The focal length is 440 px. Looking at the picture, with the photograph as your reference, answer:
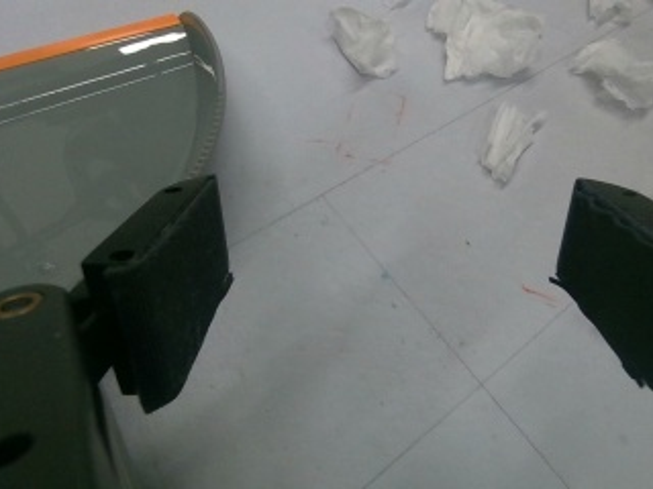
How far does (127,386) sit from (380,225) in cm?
11.4

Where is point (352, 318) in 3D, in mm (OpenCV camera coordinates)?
(9, 26, 156)

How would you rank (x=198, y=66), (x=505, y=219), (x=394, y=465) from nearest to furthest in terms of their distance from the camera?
(x=394, y=465)
(x=505, y=219)
(x=198, y=66)

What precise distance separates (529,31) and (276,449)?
0.752ft

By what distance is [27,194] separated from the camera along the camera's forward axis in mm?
181

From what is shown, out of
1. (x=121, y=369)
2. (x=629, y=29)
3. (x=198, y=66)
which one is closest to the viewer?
(x=121, y=369)

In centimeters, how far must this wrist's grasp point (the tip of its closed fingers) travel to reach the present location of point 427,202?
7.8

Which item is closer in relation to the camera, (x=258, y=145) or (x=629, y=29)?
(x=258, y=145)

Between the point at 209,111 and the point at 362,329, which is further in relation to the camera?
the point at 209,111

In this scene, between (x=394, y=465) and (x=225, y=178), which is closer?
(x=394, y=465)

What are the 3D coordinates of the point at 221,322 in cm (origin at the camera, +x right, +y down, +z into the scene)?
(-3.6, 2.7, 15.6)

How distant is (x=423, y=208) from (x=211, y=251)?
0.10m

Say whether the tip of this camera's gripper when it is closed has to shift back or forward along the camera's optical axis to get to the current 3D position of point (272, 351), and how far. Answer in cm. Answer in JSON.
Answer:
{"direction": "forward", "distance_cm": 4.4}

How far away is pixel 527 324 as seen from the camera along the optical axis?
6.04 inches

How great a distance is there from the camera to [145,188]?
0.596ft

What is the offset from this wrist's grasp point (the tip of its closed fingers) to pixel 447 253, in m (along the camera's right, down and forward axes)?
(0.032, 0.008, 0.061)

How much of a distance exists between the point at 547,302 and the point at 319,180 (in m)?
0.10

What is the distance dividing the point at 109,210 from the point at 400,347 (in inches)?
4.77

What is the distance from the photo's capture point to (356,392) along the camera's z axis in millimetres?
144

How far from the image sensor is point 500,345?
5.92 inches

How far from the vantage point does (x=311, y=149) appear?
19.2cm

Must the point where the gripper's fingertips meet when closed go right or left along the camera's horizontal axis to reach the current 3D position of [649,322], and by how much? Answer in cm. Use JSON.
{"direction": "right", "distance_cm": 4.2}

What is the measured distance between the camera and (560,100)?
0.21 m

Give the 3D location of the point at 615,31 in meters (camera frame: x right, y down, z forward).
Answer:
(0.160, -0.119, 0.231)

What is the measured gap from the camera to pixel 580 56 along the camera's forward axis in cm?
21.6

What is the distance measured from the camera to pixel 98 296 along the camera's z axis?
76mm

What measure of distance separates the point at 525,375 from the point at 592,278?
0.235 ft
